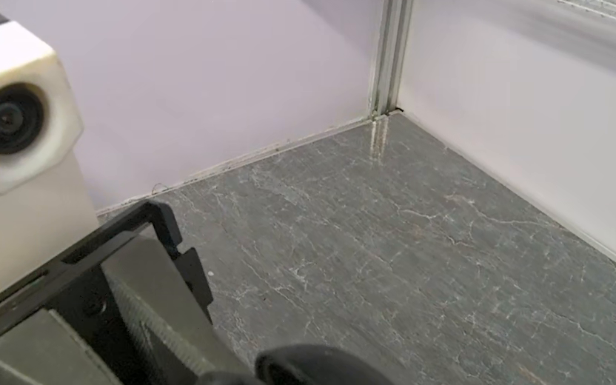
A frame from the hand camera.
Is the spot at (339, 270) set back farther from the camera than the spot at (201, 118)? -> no
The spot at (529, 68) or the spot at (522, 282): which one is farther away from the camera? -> the spot at (529, 68)
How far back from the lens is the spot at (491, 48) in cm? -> ~70.5 cm
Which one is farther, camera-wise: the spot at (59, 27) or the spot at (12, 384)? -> the spot at (59, 27)
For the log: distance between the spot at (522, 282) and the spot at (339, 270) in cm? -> ~19.3 cm
